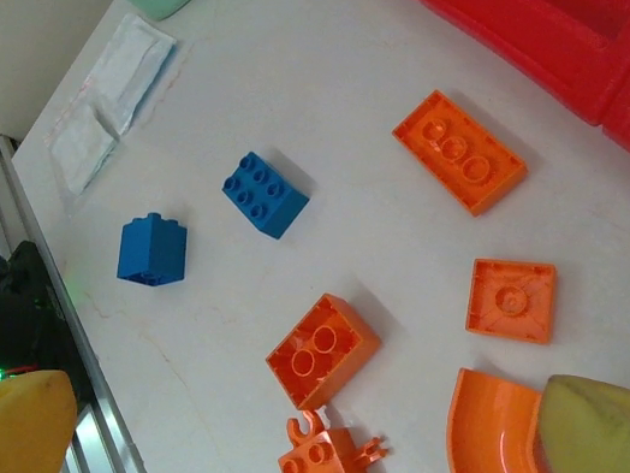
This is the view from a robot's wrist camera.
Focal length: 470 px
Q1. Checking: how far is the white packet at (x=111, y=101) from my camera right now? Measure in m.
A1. about 0.438 meters

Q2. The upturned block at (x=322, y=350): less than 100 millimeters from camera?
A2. no

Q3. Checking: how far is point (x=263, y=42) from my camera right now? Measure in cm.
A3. about 35.0 centimeters

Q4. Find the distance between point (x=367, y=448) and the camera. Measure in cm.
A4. about 21.8 centimeters

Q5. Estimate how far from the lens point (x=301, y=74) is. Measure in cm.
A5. about 31.9 centimeters

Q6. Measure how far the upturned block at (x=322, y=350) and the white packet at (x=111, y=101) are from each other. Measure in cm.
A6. about 34.2 centimeters

